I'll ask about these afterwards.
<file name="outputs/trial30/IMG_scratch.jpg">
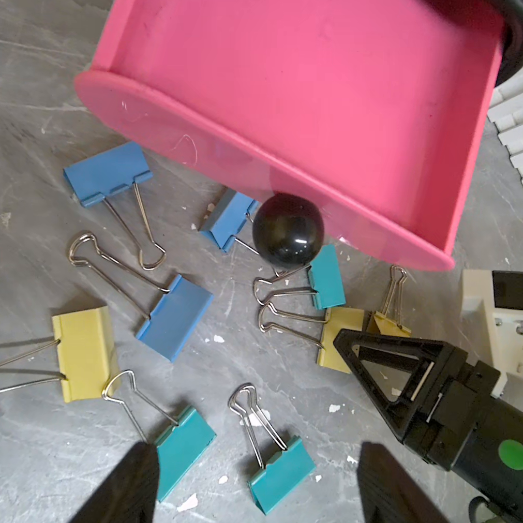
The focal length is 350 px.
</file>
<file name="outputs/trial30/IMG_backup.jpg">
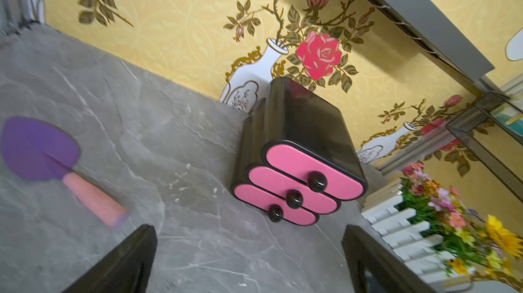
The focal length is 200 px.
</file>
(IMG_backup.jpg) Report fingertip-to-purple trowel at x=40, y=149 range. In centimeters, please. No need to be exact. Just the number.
36
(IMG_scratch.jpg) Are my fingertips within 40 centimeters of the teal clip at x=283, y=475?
Yes
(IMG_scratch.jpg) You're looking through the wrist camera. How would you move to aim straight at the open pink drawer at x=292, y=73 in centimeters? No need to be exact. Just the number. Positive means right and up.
(+2, +9)
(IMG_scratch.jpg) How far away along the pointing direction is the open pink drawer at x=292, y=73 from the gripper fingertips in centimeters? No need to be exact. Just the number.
12
